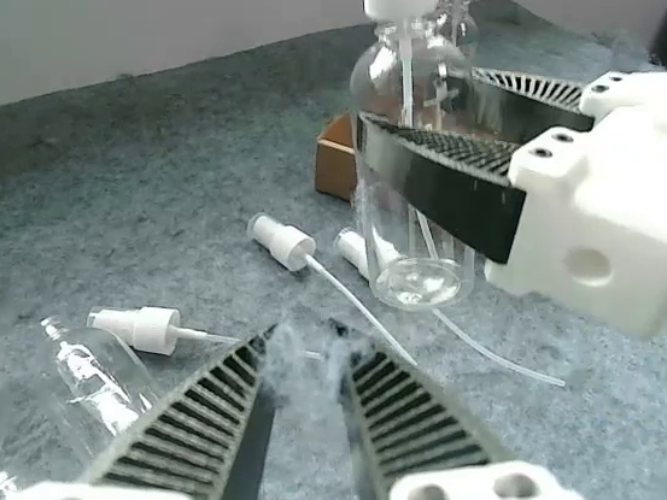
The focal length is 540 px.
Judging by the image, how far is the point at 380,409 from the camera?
0.104m

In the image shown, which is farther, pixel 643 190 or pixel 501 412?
pixel 501 412

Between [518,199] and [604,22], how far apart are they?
0.916 m

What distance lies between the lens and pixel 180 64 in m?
0.495

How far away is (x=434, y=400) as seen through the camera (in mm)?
102

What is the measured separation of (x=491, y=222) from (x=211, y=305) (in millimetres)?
212

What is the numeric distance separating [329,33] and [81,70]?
0.948ft

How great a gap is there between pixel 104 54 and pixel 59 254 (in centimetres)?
20.4

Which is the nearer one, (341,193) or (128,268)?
(128,268)

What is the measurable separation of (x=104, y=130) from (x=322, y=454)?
32.6cm

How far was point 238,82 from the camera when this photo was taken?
52.3 cm

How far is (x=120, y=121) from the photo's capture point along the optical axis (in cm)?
45.4

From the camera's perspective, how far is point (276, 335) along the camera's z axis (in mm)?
124

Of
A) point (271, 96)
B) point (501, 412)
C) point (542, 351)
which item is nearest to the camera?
point (501, 412)

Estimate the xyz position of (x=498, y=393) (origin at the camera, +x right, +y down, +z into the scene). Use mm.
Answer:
(85, 74, 282)

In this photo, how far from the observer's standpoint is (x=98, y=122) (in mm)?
450

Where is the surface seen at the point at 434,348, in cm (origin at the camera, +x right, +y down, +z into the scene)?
(5.6, 5.4, 30.0)

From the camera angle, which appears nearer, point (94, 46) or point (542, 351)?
point (542, 351)

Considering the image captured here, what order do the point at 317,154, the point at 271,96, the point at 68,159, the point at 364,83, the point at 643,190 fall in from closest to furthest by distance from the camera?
the point at 643,190 → the point at 364,83 → the point at 317,154 → the point at 68,159 → the point at 271,96

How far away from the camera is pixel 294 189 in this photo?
40.2cm

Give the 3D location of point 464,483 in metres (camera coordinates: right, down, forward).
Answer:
(0.019, 0.034, 0.079)

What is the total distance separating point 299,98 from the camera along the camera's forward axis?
0.507 metres

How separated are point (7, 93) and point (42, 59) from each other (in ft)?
0.125
